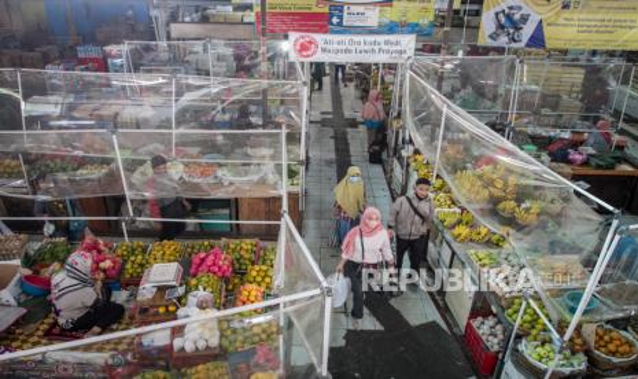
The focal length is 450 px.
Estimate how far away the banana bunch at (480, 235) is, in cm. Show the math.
Edges: (470, 233), (490, 233)
Physical size ≈ 27.1 cm
Apparent size = 490 − 470 = 20 px
Distance from the camera = focal length × physical size ÷ apparent size = 450 × 27.1 ÷ 20 = 609.8 cm
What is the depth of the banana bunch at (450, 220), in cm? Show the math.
Edges: (437, 215), (460, 215)
Physical size ≈ 33.5 cm
Apparent size = 460 − 437 = 23 px
Distance from the camera = focal length × physical size ÷ apparent size = 450 × 33.5 ÷ 23 = 655.4 cm
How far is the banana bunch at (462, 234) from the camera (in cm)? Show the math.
Edges: (450, 232), (471, 232)
Physical size ≈ 27.9 cm
Apparent size = 471 − 450 = 21 px
Distance from the camera = focal length × physical size ÷ apparent size = 450 × 27.9 ÷ 21 = 597.9 cm
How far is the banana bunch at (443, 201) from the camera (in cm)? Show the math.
Edges: (433, 203), (454, 203)
Physical size ≈ 31.6 cm
Apparent size = 454 − 433 = 21 px
Distance from the camera = focal length × physical size ÷ apparent size = 450 × 31.6 ÷ 21 = 677.1 cm
